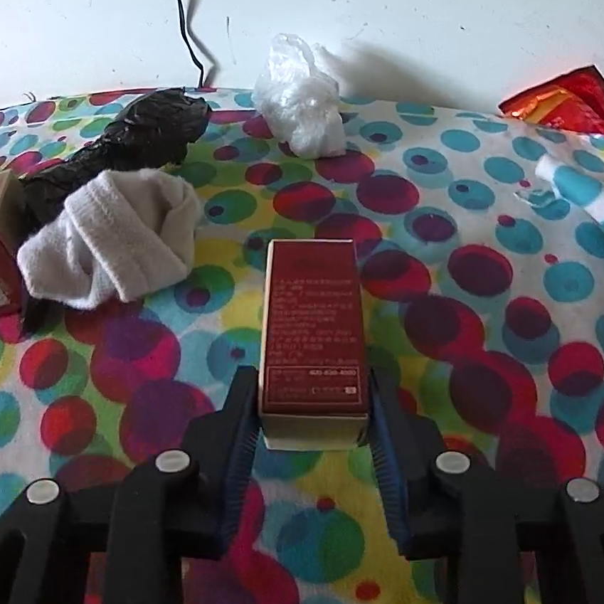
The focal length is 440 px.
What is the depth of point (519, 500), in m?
0.068
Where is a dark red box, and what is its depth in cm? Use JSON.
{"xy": [312, 326], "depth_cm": 11.3}
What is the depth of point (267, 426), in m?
0.104
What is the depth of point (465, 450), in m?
0.122
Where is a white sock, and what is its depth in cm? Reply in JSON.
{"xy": [120, 241], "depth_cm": 13.7}
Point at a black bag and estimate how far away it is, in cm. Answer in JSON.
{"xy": [134, 149], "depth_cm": 17.7}
